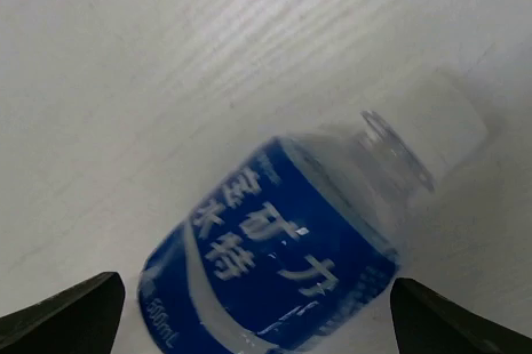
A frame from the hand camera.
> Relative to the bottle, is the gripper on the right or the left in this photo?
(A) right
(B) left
B
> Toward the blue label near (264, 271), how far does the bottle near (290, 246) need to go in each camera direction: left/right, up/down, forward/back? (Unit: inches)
0.3 inches to the left / 0.3 inches down / 0.1 inches forward
